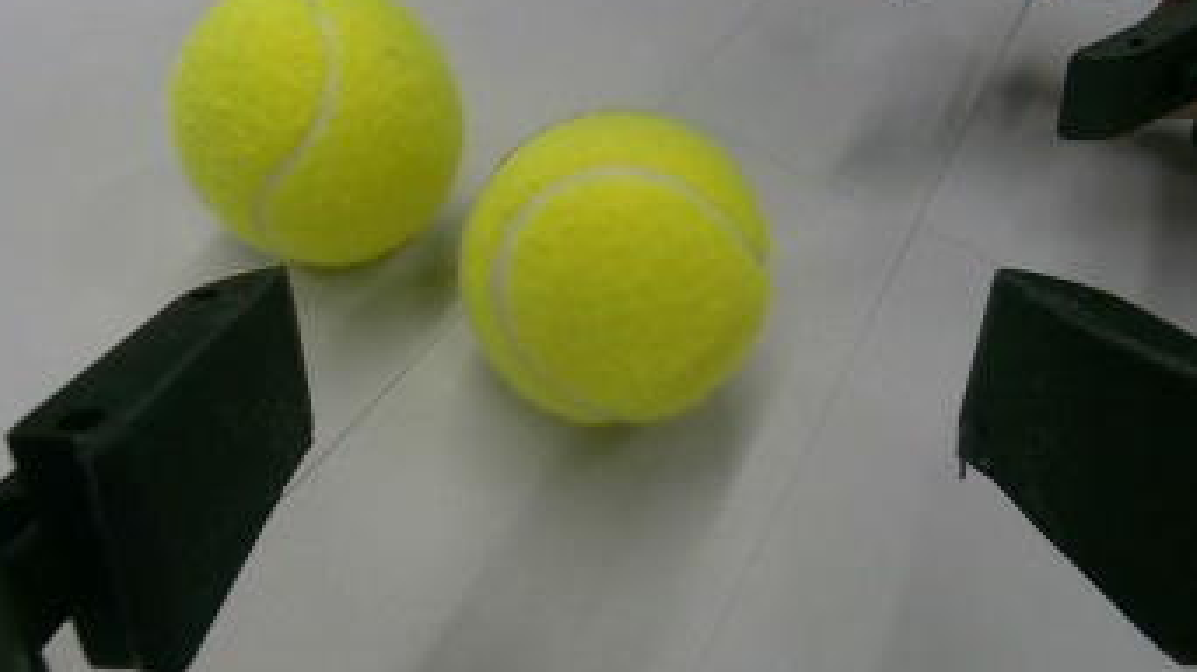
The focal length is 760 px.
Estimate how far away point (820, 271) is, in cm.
22.2
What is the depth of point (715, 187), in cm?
14.6
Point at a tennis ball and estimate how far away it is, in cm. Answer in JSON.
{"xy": [316, 117], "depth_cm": 15.3}
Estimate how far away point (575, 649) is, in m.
0.150
